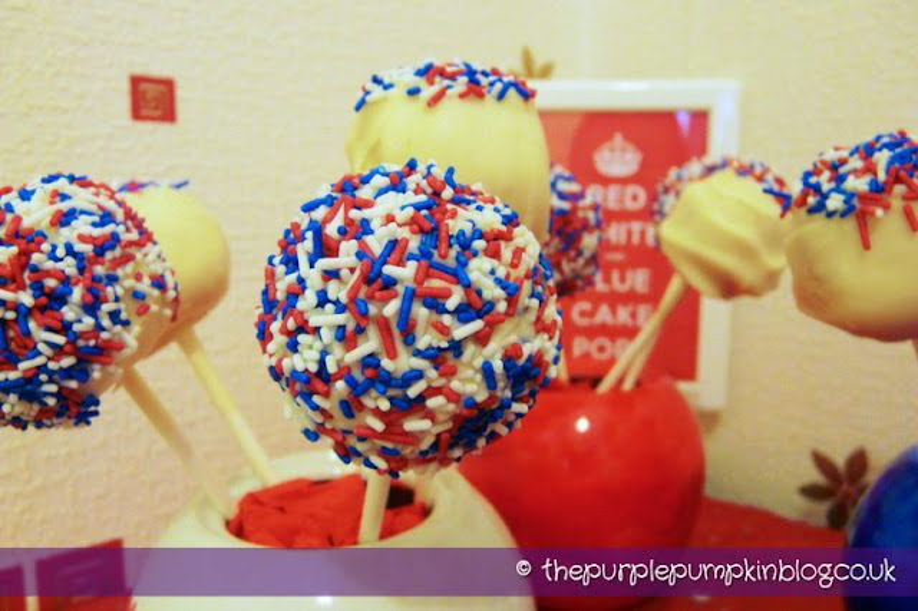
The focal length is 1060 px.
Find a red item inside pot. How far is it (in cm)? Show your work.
Pixel: (319, 514)
Opposite edges: (227, 524), (426, 507)
Apparent span = sqrt((426 - 227)**2 + (524 - 507)**2) = 200 px
Real span ~ 3.6 cm
Distance = focal length * real span / apparent span = 1060 * 3.6 / 200 = 19.1 cm
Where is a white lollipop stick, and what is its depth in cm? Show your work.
Pixel: (225, 406)
Opposite edges: (182, 330), (273, 484)
Apparent span = sqrt((273 - 182)**2 + (484 - 330)**2) = 179 px
Real span ~ 3.3 cm
Distance = focal length * real span / apparent span = 1060 * 3.3 / 179 = 19.5 cm
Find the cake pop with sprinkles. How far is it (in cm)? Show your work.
Pixel: (409, 317)
Opposite edges: (363, 174), (452, 461)
Apparent span = sqrt((452 - 363)**2 + (461 - 174)**2) = 300 px
Real span ~ 4.2 cm
Distance = focal length * real span / apparent span = 1060 * 4.2 / 300 = 14.8 cm
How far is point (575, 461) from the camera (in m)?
0.216
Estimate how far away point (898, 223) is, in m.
0.170
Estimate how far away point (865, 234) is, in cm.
17.1
